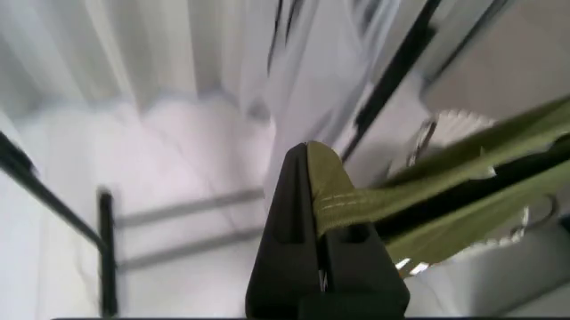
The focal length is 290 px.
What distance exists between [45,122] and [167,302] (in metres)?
0.819

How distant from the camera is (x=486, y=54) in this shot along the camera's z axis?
48.72 inches

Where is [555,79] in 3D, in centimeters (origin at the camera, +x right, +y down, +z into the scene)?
(101.1, -29.6, 105.9)

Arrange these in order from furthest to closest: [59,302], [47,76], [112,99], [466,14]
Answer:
[466,14] → [112,99] → [47,76] → [59,302]

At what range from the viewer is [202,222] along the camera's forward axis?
973 mm

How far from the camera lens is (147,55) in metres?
1.036

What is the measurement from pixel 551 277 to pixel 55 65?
77.81 inches

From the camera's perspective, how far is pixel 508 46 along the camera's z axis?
1.162 m

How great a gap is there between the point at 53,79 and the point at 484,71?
172.8 centimetres

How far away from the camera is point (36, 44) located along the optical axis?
889 mm

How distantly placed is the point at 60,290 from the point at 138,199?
324 mm

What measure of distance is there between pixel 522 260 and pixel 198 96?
1.478 meters

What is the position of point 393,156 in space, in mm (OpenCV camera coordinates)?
(496, -10, 1303)

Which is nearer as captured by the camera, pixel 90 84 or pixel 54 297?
pixel 54 297

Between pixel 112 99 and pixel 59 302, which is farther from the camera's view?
pixel 112 99

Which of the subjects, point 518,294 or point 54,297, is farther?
point 518,294

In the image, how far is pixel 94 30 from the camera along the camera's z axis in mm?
924

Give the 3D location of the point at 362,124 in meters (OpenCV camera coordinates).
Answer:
(0.189, -0.083, 0.694)

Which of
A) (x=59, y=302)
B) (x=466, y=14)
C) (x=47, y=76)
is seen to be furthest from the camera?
(x=466, y=14)

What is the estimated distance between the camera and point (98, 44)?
0.962 metres

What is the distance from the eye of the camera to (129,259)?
87.1cm

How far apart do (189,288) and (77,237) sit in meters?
0.386

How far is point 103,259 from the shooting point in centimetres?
82.8
